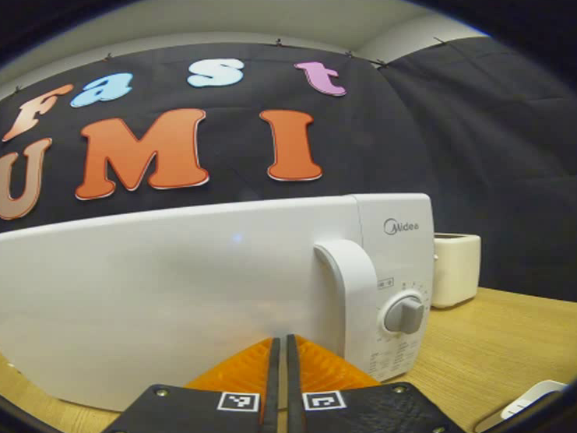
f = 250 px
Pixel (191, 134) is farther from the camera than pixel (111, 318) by 47.5 cm.
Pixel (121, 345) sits 11.5 cm from the camera.
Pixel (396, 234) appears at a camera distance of 15.5 cm.
